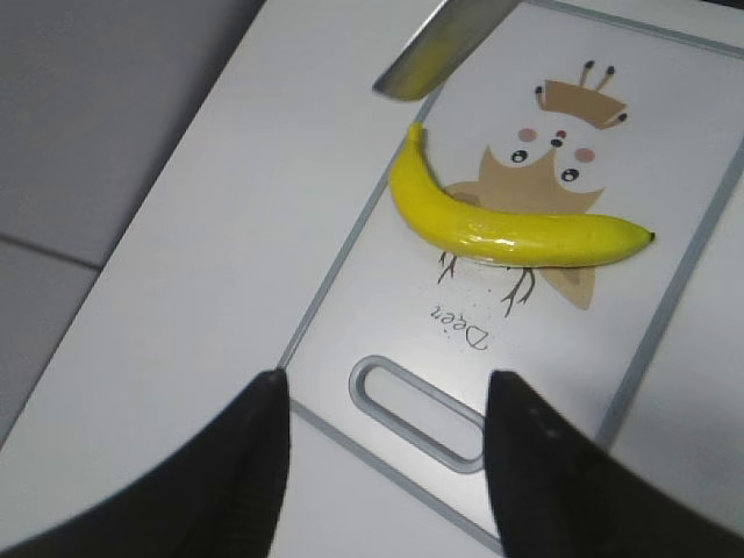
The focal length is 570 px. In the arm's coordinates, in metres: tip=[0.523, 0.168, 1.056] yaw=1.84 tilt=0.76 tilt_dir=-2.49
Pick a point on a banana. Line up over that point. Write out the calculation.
Banana: at (477, 233)
Going straight down, the gripper lands at: (520, 446)
Gap right in the image ≈ -0.014 m
Gap up in the image ≈ 0.134 m
Image right, in the arm's axes = (cos(yaw), sin(yaw)) = (cos(1.84), sin(1.84)) = (-0.266, 0.964)
Image up, in the arm's axes = (-sin(yaw), cos(yaw)) = (-0.964, -0.266)
Move = gap right × image right + gap up × image up = -0.014 × (-0.266, 0.964) + 0.134 × (-0.964, -0.266) = (-0.125, -0.049) m
Goal = tip + move = (0.523, 0.168) + (-0.125, -0.049) = (0.398, 0.119) m
Length of the move = √((-0.125)² + (-0.049)²) = 0.134 m
Already lined up (within 0.02 m)? 0.134 ≥ 0.02, so no
